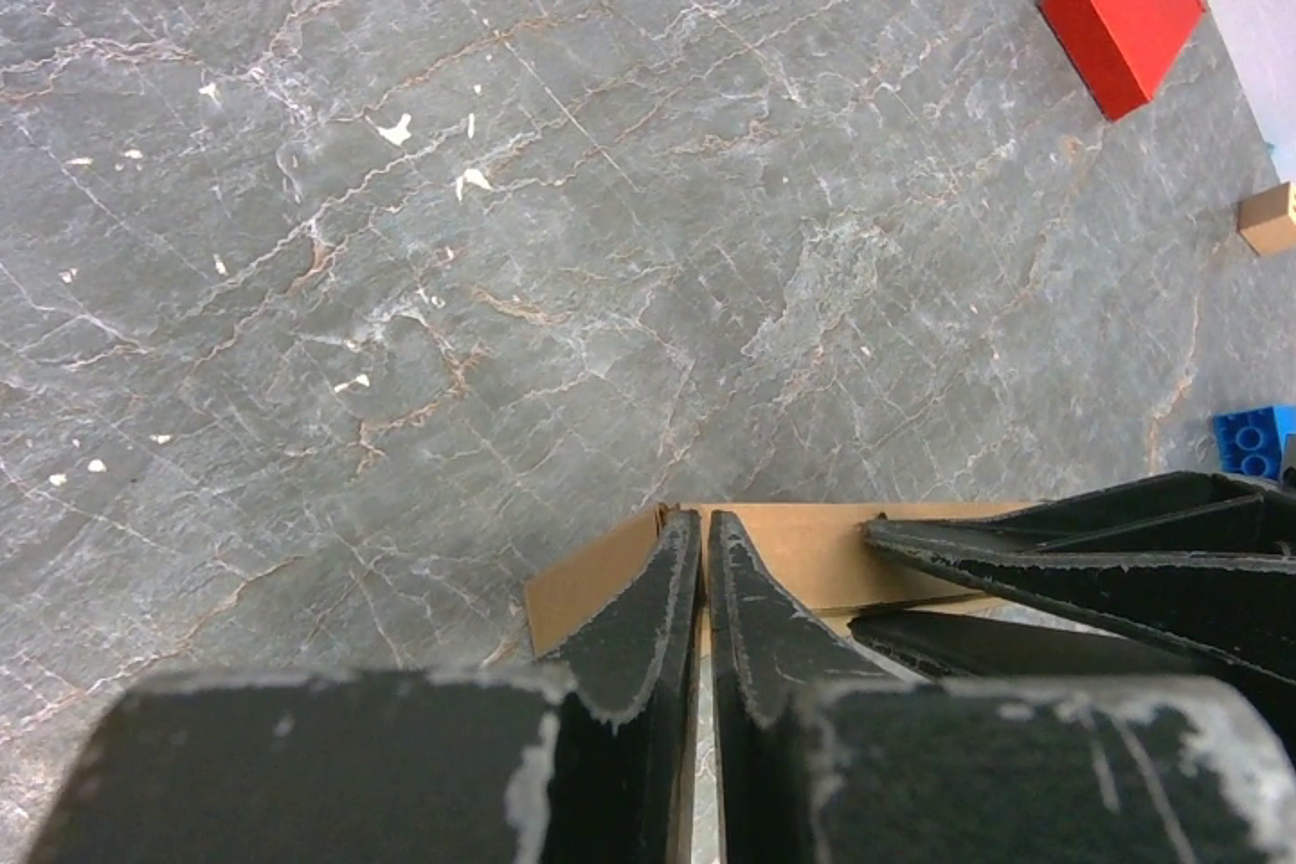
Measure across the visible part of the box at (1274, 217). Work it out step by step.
Physical span ≈ 4.0 cm
Opposite edges: (1265, 191), (1285, 250)
Span in the image = √((1285 - 1265)² + (250 - 191)²) = 62 px
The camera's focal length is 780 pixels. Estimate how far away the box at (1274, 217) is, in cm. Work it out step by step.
Distance from the camera = focal length × physical span / span in the image = 780 × 4.0 / 62 = 50.3 cm
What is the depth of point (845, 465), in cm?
29.3
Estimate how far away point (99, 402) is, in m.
0.177
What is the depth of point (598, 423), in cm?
24.3
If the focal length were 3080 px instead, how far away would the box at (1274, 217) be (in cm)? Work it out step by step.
Distance from the camera = focal length × physical span / span in the image = 3080 × 4.0 / 62 = 198.7 cm
